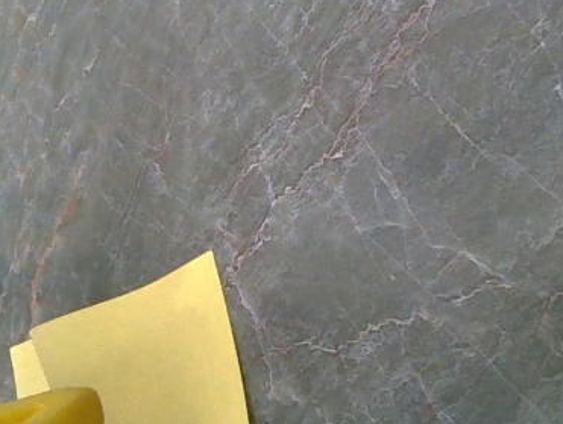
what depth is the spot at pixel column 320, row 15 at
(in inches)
6.8 in from the camera.
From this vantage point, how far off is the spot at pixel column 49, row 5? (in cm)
I'd say 30.1 cm.
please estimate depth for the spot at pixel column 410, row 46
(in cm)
It's 15.1 cm away.
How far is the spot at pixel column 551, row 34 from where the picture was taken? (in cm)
I'd estimate 12.4 cm.
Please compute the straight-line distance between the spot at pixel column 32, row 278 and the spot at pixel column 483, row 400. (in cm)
Roughly 24.8 cm in a straight line.
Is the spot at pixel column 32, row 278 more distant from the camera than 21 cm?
Yes
